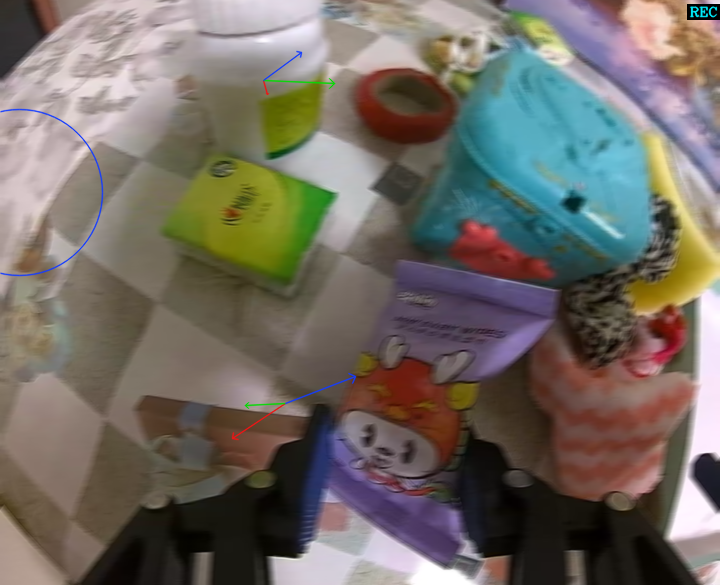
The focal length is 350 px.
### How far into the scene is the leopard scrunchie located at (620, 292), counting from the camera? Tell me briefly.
It's about 12.0 cm away.

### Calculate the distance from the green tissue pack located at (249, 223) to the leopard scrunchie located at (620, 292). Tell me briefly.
roughly 15.8 cm

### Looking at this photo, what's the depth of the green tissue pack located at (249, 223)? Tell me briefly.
I'd estimate 13.4 cm.

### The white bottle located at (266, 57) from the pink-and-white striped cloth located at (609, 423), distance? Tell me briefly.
19.1 cm

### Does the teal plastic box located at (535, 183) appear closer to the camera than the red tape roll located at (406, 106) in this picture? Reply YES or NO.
YES

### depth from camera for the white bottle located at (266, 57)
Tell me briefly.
Around 10.2 cm.

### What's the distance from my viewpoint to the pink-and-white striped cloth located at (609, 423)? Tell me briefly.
Around 10.7 cm.

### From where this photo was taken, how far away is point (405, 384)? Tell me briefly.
The camera is 9.8 cm from point (405, 384).

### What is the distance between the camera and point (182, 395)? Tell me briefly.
Depth: 13.3 cm.

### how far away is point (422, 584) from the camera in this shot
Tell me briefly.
About 12.0 cm.

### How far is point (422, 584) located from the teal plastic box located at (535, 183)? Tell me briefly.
My estimate is 17.2 cm.

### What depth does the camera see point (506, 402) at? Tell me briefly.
Somewhere near 15.1 cm.

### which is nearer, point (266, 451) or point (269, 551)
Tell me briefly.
Looks like point (269, 551).

